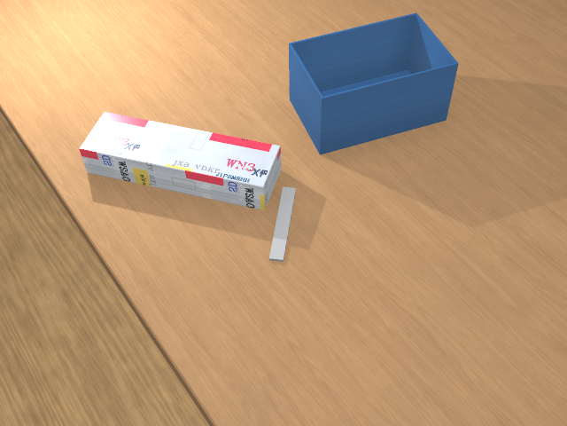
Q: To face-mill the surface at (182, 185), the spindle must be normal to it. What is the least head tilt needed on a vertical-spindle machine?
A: Around 90°
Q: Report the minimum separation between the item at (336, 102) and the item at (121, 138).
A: Around 5.8cm
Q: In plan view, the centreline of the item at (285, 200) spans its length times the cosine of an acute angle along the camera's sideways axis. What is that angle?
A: Around 82°
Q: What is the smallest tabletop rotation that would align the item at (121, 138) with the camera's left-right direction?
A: Around 16°
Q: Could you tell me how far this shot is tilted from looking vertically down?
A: Around 40°
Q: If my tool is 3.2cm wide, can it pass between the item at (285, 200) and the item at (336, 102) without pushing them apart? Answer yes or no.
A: Yes
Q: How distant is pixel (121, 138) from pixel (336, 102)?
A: Around 27.8cm
